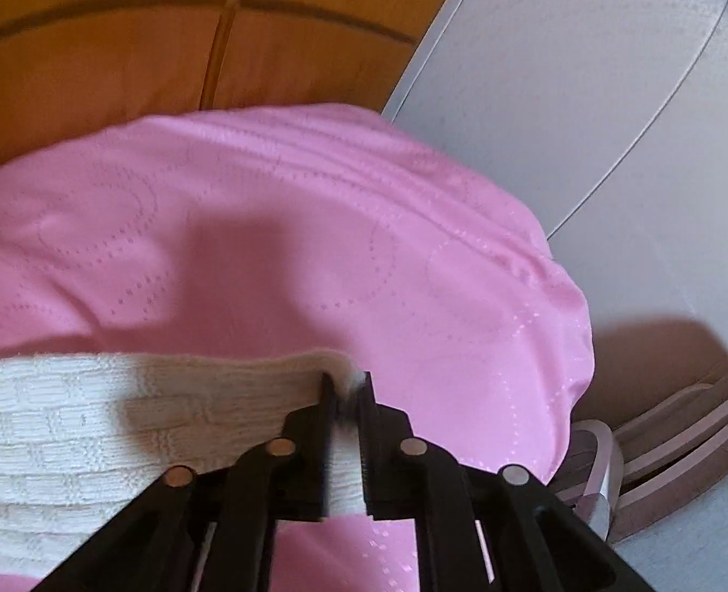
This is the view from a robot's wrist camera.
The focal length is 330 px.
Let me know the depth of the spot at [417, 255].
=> About 27.8 cm from the camera.
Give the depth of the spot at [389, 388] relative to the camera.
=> About 19.8 cm from the camera.
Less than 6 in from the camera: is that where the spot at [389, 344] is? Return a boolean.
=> false
